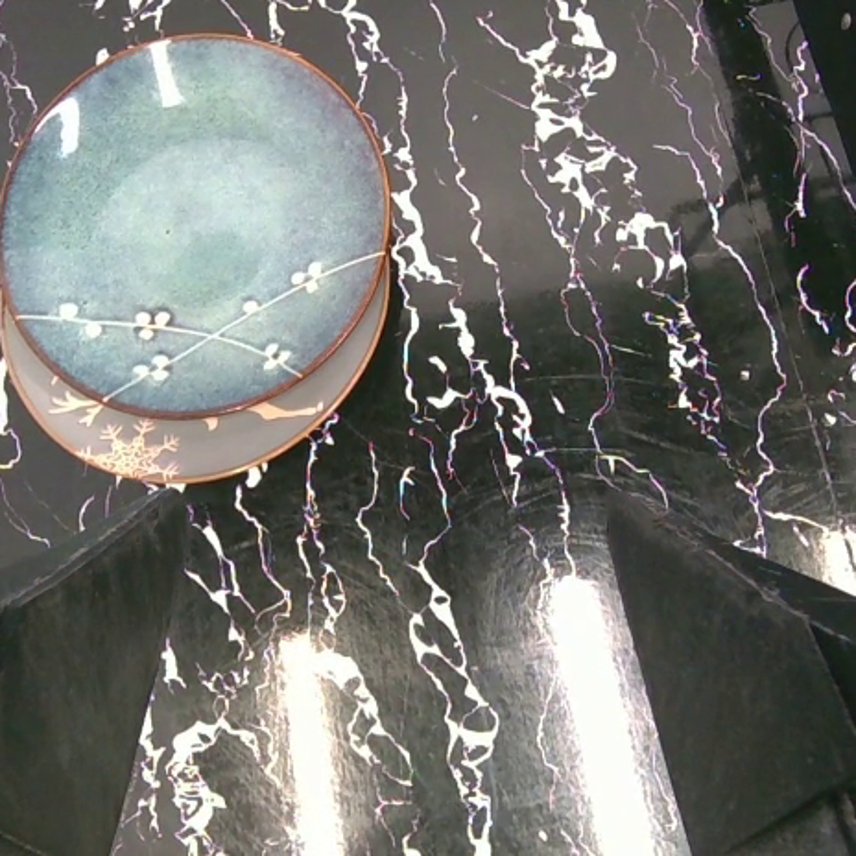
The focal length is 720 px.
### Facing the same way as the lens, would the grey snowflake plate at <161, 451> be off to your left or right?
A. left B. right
A

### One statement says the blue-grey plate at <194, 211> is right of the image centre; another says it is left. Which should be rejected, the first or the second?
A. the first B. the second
A

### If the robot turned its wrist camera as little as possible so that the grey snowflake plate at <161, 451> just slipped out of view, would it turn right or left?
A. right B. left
A

